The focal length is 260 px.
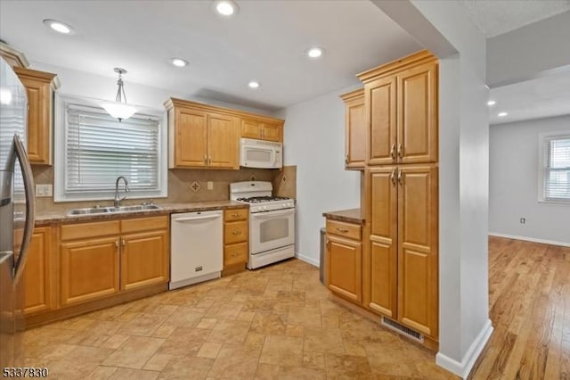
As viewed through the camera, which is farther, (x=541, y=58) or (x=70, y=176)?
(x=70, y=176)

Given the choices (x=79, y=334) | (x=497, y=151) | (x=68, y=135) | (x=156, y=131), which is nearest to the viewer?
(x=79, y=334)

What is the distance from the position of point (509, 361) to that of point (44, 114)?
4304 mm

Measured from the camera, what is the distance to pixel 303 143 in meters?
3.97

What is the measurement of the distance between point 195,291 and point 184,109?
2216 mm

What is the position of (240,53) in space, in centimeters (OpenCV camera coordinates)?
(-42, -129, 244)

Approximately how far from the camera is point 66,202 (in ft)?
9.12

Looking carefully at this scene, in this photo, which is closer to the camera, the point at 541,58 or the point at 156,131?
the point at 541,58

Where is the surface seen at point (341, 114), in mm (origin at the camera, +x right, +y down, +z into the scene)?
(747, -994, 3406)

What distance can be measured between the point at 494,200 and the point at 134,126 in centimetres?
701

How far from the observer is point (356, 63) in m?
2.63

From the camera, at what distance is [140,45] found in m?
2.30

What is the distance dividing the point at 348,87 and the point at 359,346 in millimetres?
2848

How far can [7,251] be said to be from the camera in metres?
1.05

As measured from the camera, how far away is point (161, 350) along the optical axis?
1927 mm

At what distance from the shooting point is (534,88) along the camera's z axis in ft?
11.0

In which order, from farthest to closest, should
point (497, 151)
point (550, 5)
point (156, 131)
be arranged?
point (497, 151), point (156, 131), point (550, 5)

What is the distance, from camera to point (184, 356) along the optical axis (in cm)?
186

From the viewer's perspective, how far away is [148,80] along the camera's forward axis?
312cm

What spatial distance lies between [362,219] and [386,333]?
37.4 inches

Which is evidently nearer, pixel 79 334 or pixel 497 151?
pixel 79 334

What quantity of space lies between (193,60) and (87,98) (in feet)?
4.40

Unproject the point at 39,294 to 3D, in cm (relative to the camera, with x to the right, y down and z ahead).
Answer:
(-207, 88, 218)
